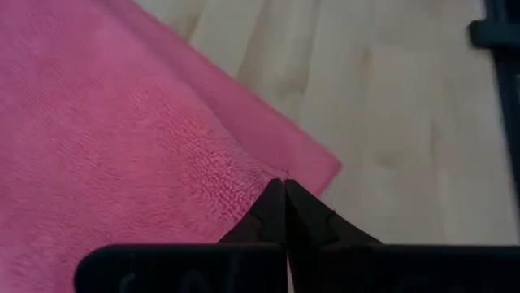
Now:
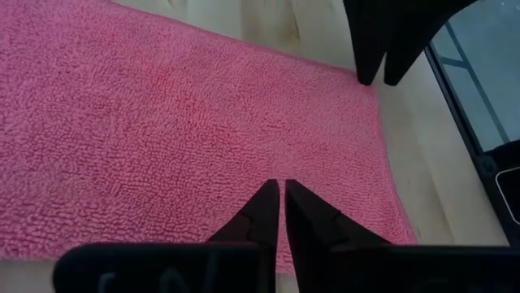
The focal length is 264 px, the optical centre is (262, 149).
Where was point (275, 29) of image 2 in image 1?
[272, 82]
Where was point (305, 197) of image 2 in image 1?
on the gripper
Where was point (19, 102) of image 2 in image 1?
out of view
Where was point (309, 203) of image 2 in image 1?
on the gripper
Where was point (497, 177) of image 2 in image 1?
out of view
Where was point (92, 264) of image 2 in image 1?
on the gripper
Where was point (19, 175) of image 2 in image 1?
out of view
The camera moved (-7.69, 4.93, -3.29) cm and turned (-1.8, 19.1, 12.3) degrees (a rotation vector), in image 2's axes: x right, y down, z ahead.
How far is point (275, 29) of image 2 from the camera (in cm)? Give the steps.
Match in image 1: (272, 82)
Lens distortion: small
Corrected for the turn = (272, 82) rotated by (1.8, -19.1, -12.3) degrees = (165, 78)
Shift in x = 165 - 275 = -110 px
Pixels from centre = 165 - 262 = -97 px
Depth = (focal length × move right - pixels from centre × move ahead) / shift = (264 × (-7.69) - (-97) × (-3.29)) / (-110) = (-2030.16 - 319.13) / (-110) = -2349.29 / (-110) = 21.4 cm
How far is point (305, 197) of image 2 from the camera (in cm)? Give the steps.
Match in image 1: it moves with the camera, so can't triangulate
Depth ≈ 8.7 cm
